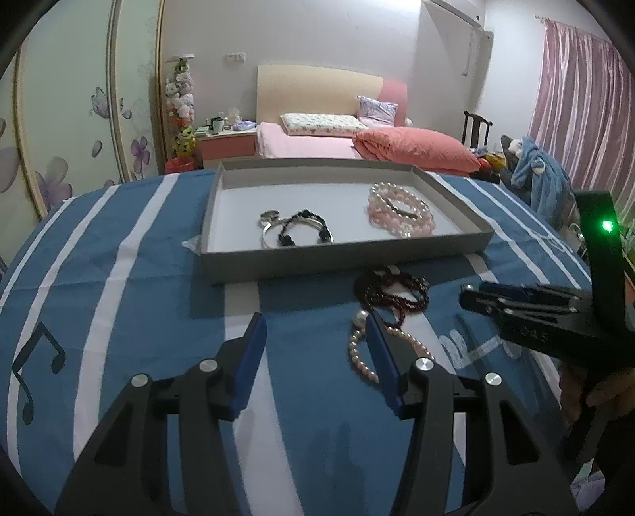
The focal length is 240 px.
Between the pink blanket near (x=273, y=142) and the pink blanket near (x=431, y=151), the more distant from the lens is the pink blanket near (x=273, y=142).
